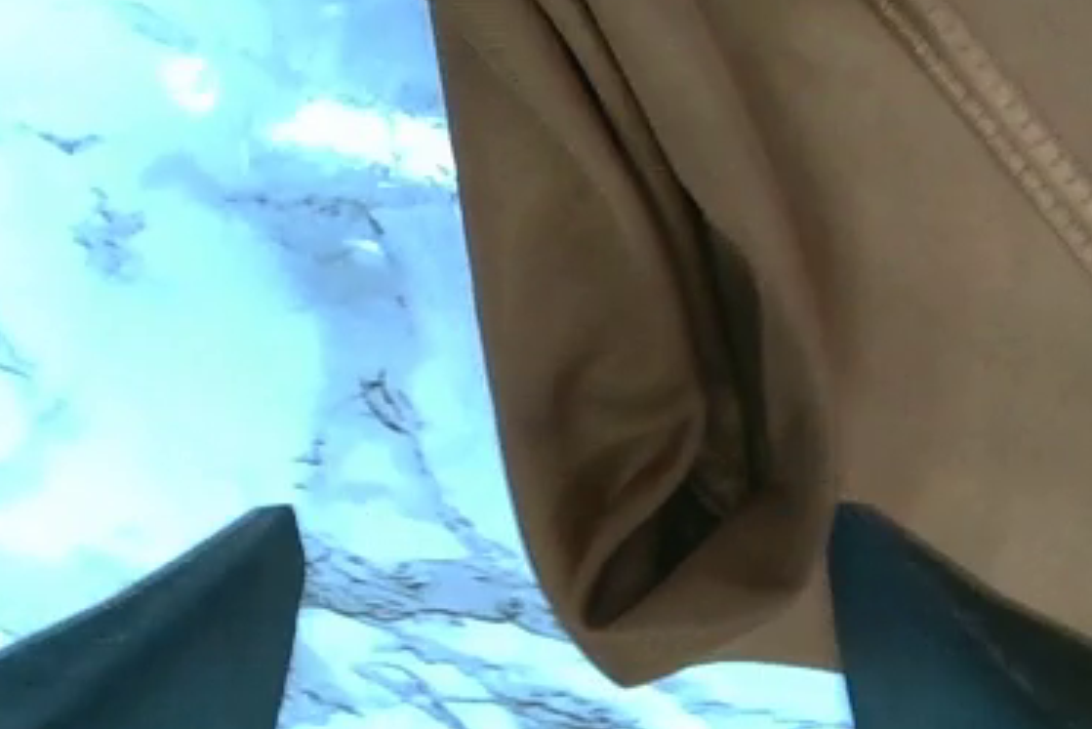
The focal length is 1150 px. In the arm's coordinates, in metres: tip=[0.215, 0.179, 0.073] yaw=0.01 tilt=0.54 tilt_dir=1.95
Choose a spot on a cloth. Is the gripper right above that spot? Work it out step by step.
Cloth: at (993, 80)
Where the gripper would land: (629, 399)
Offset right in the image ≈ 0.054 m
Offset up in the image ≈ 0.050 m
Image right, in the arm's axes = (cos(yaw), sin(yaw)) = (cos(0.01), sin(0.01)) = (1.000, 0.010)
Image up, in the arm's axes = (-sin(yaw), cos(yaw)) = (-0.010, 1.000)
Move = offset right * image right + offset up * image up = 0.054 * (1.000, 0.010) + 0.050 * (-0.010, 1.000) = (0.053, 0.051) m
Goal = tip + move = (0.215, 0.179) + (0.053, 0.051) = (0.268, 0.230) m
Distance to move = sqrt(0.053^2 + 0.051^2) = 0.074 m
Lined up (within 0.02 m)? 0.074 >= 0.02, so no
